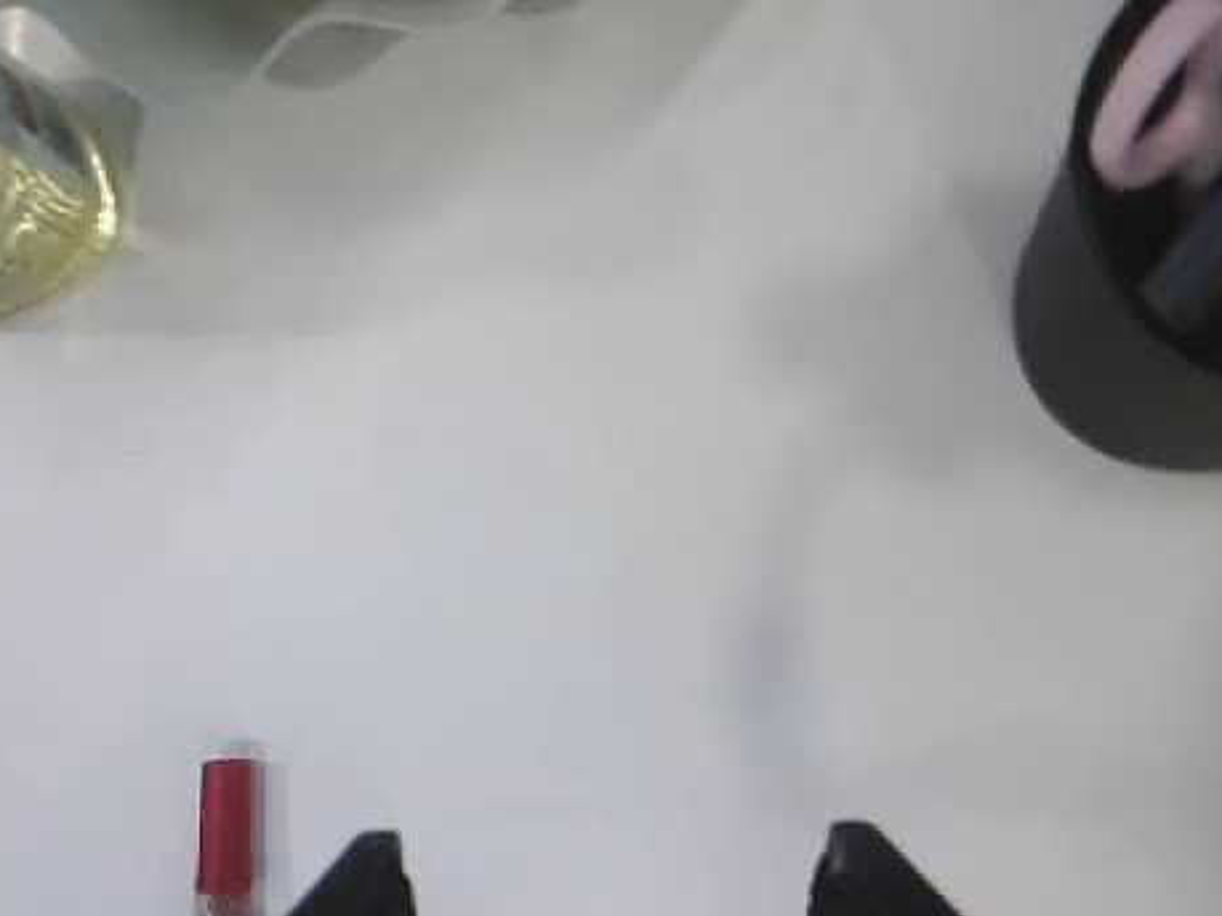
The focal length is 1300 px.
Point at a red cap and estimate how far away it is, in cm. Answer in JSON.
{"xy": [230, 792], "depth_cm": 33.5}
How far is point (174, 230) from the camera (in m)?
0.358
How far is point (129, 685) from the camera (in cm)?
35.3
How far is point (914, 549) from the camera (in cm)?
31.2
